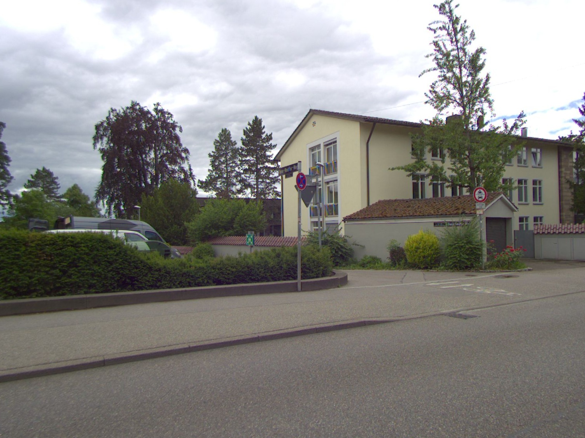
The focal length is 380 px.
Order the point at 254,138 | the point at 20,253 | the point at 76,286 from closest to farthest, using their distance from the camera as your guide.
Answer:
the point at 20,253 < the point at 76,286 < the point at 254,138

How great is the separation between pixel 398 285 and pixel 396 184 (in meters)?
17.0

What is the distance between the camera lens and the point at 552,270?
1420cm

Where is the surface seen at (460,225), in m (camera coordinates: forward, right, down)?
(15.93, 6.91, 0.25)

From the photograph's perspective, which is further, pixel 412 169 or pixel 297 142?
pixel 297 142

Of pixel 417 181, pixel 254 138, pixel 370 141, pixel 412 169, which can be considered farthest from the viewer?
pixel 254 138

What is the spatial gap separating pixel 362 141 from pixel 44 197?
54427 mm

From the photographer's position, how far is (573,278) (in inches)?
469

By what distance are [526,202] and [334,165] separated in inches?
692

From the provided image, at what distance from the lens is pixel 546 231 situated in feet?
63.8

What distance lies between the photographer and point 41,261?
23.2 ft

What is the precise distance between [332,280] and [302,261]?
0.93 meters

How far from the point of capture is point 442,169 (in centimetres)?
2371

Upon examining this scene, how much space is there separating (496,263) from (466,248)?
4.46ft

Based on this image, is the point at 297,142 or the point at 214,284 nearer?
the point at 214,284

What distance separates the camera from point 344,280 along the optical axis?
36.3 ft

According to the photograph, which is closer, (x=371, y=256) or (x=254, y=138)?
(x=371, y=256)

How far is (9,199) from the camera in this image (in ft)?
173

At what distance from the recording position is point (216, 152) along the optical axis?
190 ft

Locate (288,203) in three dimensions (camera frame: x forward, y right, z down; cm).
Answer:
(3418, -38, -133)

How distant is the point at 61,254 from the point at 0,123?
56.1 m

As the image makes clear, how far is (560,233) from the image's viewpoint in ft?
62.6

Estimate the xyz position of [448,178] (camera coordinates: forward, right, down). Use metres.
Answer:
(28.63, 11.51, -2.91)
